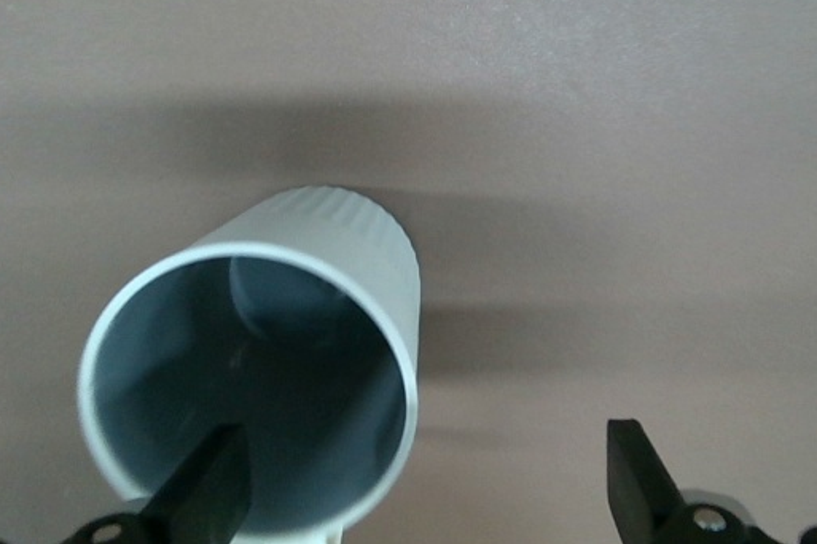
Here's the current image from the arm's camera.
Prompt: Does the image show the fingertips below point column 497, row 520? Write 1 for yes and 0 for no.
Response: 0

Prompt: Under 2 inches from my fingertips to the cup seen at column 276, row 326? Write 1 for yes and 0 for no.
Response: 0

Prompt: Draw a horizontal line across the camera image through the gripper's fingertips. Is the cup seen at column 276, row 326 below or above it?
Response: above

